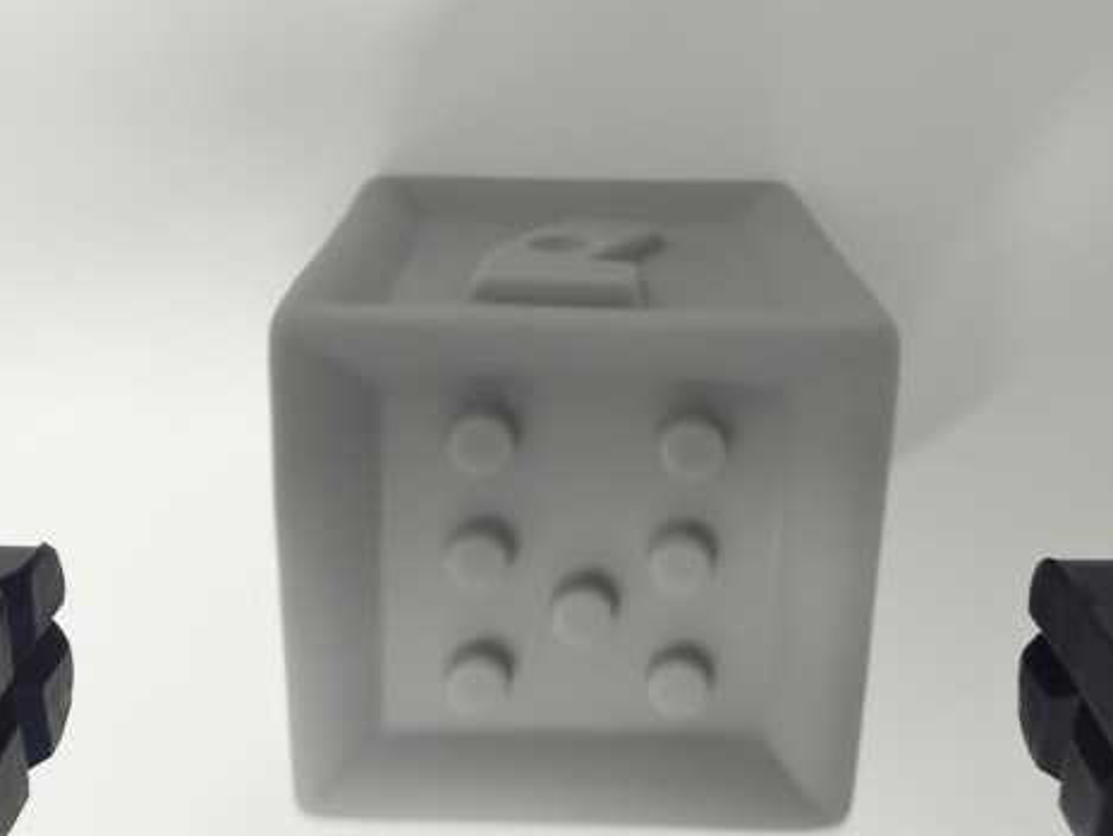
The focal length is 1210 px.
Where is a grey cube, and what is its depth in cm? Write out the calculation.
Pixel: (587, 410)
Opposite edges: (277, 493), (882, 507)
Size in pixels = √((882 − 277)² + (507 − 493)²) = 605 px
Physical size ≈ 5.4 cm
Depth = focal length × physical size / size in pixels = 1210 × 5.4 / 605 = 10.8 cm
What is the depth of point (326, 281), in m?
0.11
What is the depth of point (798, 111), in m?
0.15
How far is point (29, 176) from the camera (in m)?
0.15
